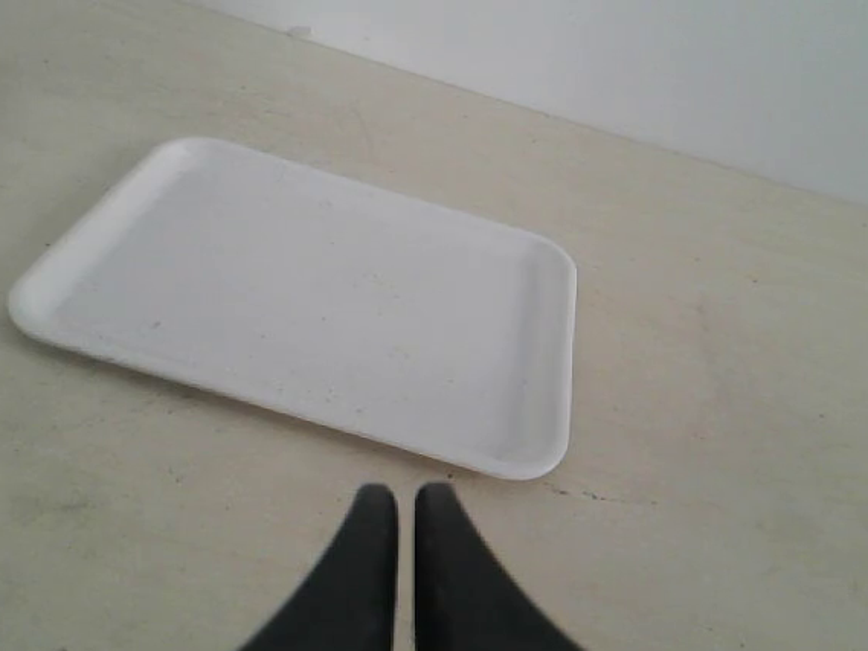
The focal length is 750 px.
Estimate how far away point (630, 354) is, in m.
0.42
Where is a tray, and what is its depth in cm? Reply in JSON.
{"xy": [241, 273], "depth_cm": 39.6}
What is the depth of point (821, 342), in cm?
46.3
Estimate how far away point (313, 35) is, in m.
0.64
